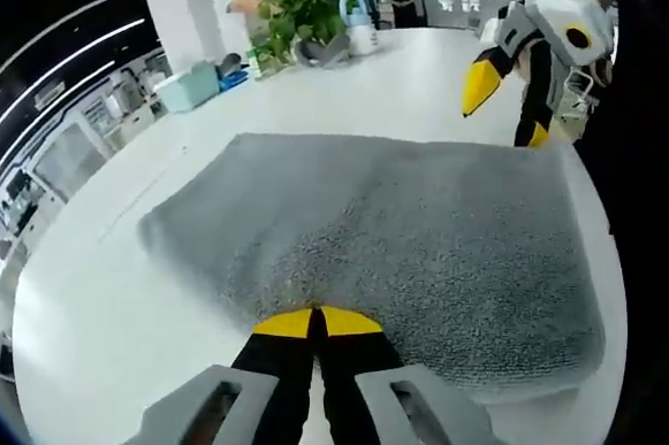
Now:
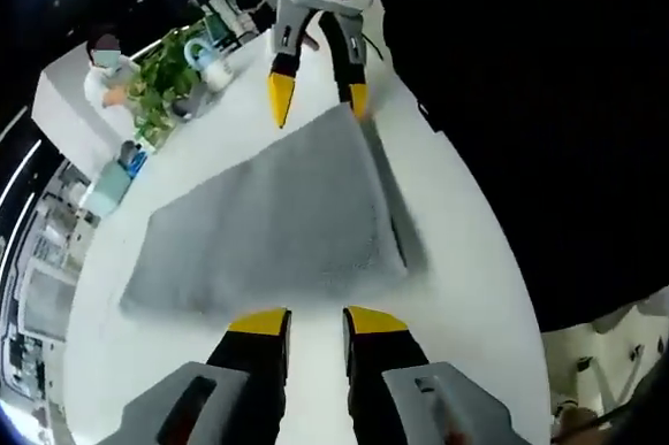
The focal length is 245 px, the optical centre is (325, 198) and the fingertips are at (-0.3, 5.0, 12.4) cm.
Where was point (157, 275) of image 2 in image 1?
[212, 209]
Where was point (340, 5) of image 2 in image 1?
[563, 45]
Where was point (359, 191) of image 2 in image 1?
[551, 255]
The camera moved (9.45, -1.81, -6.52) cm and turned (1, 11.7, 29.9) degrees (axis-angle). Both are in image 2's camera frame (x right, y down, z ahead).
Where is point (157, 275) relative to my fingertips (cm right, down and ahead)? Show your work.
Match in image 1: (212, 209)
Lens distortion: too large to triangulate
Estimated depth ~ 24.5 cm
Right of the camera ~ -21.4 cm
Down from the camera ~ 9.8 cm
From the fingertips = (right, down, depth) - fingertips = (-21.4, 9.8, 24.5) - (-0.3, 5.0, 12.4) = (-21.1, 4.8, 12.1) cm
Between the fingers? no
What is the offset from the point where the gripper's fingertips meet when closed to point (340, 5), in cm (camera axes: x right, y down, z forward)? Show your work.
Match in image 1: (563, 45)
Lens distortion: too large to triangulate
Estimated depth ~ 19.4 cm
Right of the camera ~ 1.5 cm
Down from the camera ~ -19.9 cm
From the fingertips = (right, down, depth) - fingertips = (1.5, -19.9, 19.4) - (-0.3, 5.0, 12.4) = (1.8, -24.9, 7.0) cm
Between the fingers? no
